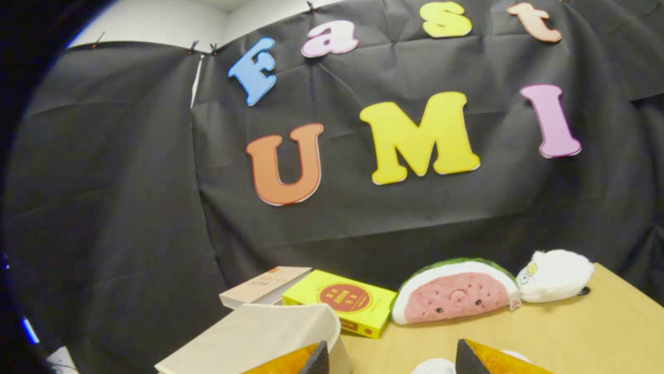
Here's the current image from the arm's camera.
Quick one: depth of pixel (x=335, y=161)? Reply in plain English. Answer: 36.5 in.
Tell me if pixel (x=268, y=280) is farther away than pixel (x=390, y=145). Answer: No.
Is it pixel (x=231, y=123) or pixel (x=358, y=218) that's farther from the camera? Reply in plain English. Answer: Pixel (x=231, y=123) is more distant.
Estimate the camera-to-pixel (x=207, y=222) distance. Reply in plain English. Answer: Somewhere near 43.0 in.
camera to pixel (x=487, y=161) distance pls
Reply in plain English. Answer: About 28.7 in.
